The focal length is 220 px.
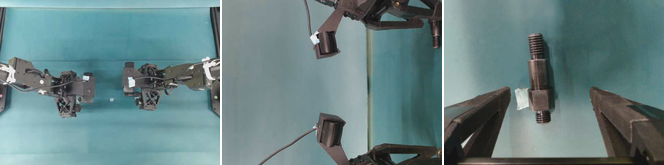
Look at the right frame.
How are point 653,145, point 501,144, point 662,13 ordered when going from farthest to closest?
point 501,144 → point 662,13 → point 653,145

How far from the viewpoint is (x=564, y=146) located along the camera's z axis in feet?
0.595

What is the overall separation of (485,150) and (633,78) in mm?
116

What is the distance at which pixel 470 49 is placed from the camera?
16.4 cm

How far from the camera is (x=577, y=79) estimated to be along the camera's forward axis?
0.169 meters

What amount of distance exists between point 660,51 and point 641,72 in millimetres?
20

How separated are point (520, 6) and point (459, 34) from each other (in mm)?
49

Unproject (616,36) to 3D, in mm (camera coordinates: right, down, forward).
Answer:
(46, -36, 162)

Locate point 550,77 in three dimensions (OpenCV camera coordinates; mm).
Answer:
(-2, -6, 169)

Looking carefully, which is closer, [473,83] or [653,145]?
[653,145]

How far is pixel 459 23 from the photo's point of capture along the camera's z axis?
6.32 inches

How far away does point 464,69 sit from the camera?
168 millimetres

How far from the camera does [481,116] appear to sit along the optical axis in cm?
10.3

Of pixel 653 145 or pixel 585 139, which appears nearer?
pixel 653 145

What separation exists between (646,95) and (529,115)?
0.301 ft

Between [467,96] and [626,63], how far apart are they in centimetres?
12.3

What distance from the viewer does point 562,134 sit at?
0.179 meters

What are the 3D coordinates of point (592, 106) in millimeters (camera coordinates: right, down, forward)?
(31, 16, 174)

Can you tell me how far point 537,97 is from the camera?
159 mm

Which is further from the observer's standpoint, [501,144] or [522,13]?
[501,144]

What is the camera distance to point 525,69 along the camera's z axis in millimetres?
168

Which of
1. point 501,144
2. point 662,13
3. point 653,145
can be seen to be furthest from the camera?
point 501,144
